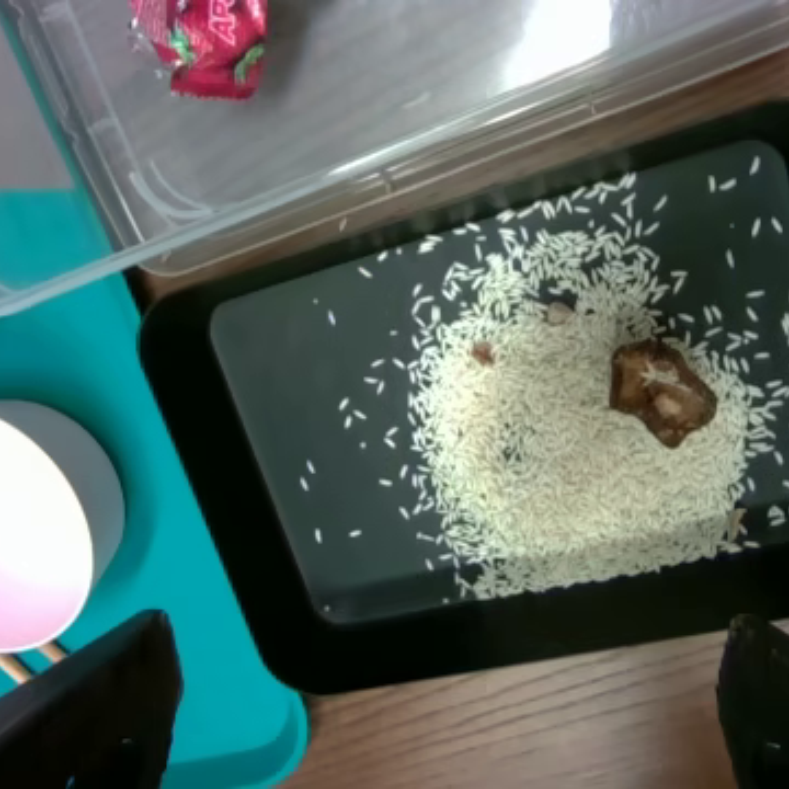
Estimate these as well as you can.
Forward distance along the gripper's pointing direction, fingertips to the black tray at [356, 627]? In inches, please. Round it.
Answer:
The black tray at [356, 627] is 8 inches ahead.
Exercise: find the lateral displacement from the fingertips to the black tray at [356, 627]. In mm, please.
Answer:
Probably 45 millimeters left.
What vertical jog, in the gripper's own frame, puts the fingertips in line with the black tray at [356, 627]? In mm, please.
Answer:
It's 178 millimeters down.
